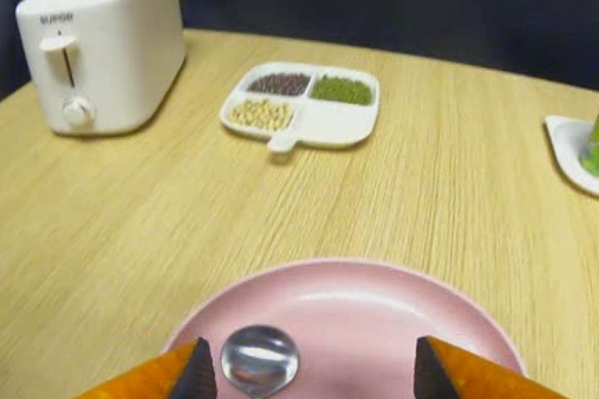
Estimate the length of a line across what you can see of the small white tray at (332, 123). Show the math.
Real size ~ 16.4 cm
Edges: (225, 101), (376, 117)
Size in the image = sqrt((376 - 225)**2 + (117 - 101)**2) = 152 px
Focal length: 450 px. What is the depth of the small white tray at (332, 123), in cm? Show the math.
Distance from the camera = focal length * real size / size in the image = 450 * 16.4 / 152 = 48.6 cm
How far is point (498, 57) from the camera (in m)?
0.664
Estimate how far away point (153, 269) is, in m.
0.303
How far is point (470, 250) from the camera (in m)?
0.326
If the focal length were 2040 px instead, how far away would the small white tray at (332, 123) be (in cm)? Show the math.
Distance from the camera = focal length * real size / size in the image = 2040 * 16.4 / 152 = 220.1 cm
